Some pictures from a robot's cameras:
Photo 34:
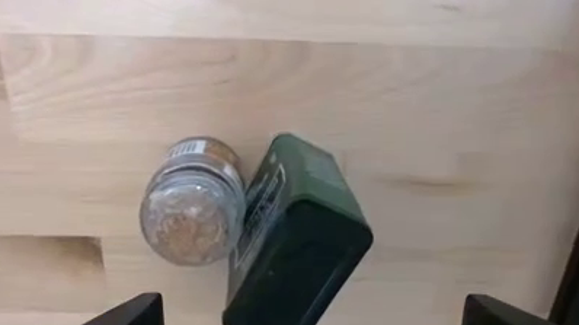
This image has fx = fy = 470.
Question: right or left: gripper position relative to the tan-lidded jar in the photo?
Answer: right

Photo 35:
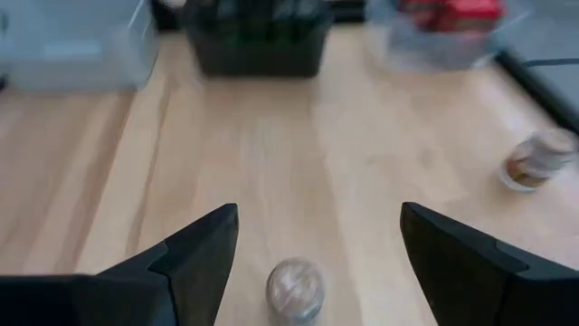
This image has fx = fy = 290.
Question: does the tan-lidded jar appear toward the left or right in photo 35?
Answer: right

